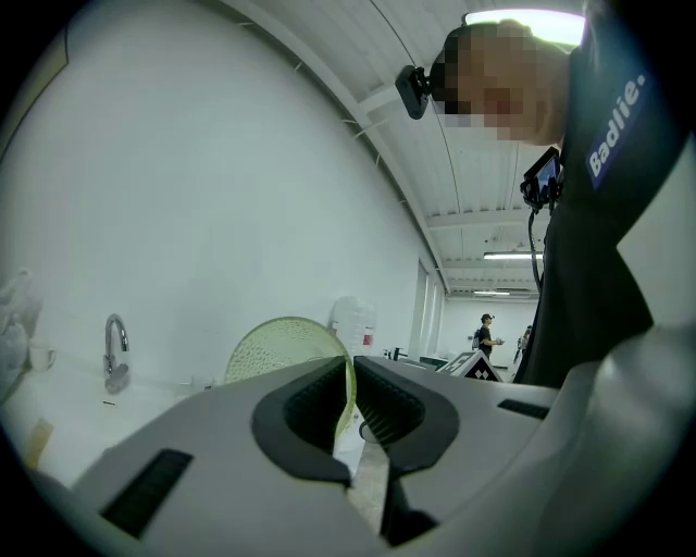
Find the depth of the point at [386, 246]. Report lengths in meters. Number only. 1.621
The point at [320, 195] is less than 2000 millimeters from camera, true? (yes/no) yes
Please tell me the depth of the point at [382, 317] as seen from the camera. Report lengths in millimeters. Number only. 1537
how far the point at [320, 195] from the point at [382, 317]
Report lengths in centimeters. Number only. 118.1
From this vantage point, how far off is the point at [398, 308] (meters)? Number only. 1.859
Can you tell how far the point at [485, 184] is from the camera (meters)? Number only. 1.507
